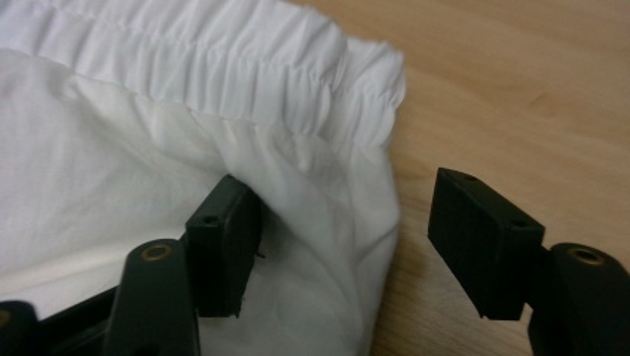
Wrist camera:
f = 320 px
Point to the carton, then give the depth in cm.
Not in this picture.

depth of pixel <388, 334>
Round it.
11 centimetres.

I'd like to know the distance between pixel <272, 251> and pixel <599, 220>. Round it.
12 centimetres.

